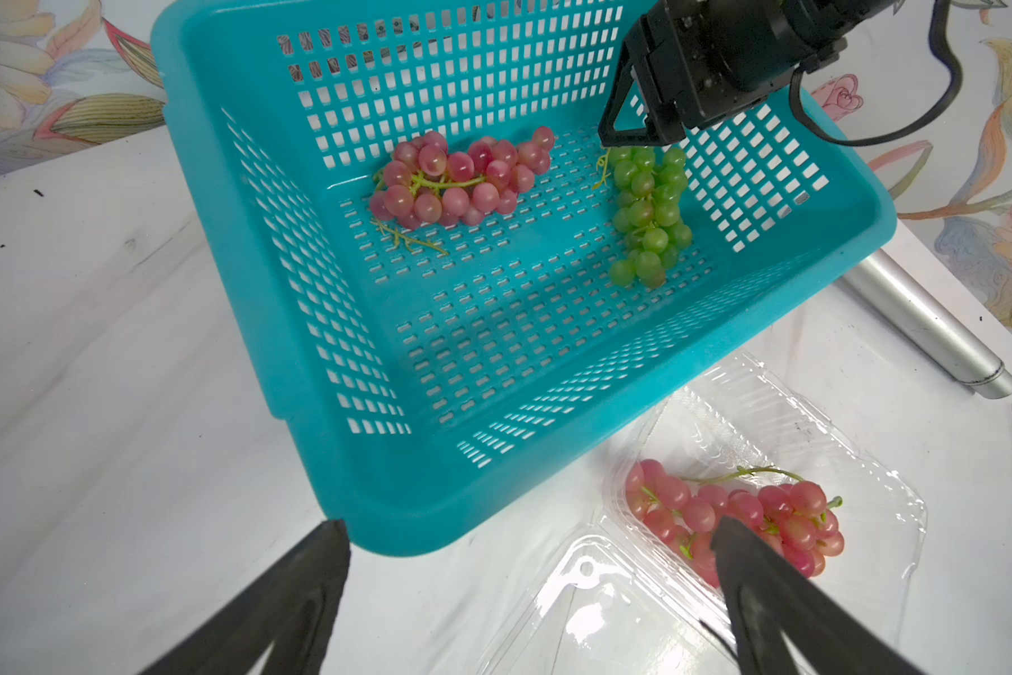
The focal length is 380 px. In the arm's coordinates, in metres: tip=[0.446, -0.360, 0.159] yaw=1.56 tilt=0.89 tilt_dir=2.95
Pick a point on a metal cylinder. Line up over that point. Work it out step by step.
Metal cylinder: pixel (926, 331)
Spot straight below the gripper: (482, 520)
Offset right in the picture ≈ 0.374 m
Offset up in the picture ≈ 0.135 m
Picture right, in the arm's axes = (cos(yaw), sin(yaw)) = (cos(1.56), sin(1.56)) = (0.011, 1.000)
Picture up, in the arm's axes = (-sin(yaw), cos(yaw)) = (-1.000, 0.011)
Move = offset right × picture right + offset up × picture up = 0.374 × (0.011, 1.000) + 0.135 × (-1.000, 0.011) = (-0.131, 0.375) m
New position = tip + move = (0.446, -0.360) + (-0.131, 0.375) = (0.315, 0.015) m
Distance to move = √((-0.131)² + 0.375²) = 0.397 m
Lined up to begin with (within 0.02 m)? 0.397 ≥ 0.02, so no
